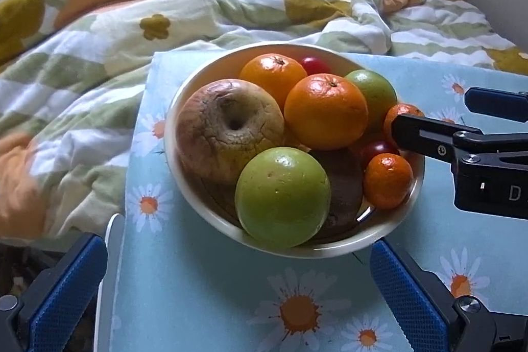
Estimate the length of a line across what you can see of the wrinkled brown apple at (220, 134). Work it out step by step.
Actual size ≈ 7.1 cm
Endpoints: (184, 167), (267, 92)
Size in pixels = √((267 - 184)² + (167 - 92)²) = 112 px
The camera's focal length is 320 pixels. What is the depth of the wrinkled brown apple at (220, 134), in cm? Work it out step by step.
Distance from the camera = focal length · actual size / size in pixels = 320 · 7.1 / 112 = 20.3 cm
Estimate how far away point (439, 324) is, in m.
0.060
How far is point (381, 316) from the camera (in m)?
0.176
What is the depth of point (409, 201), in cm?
18.9
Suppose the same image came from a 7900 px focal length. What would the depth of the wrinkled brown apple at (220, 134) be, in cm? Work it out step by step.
Distance from the camera = focal length · actual size / size in pixels = 7900 · 7.1 / 112 = 500.8 cm
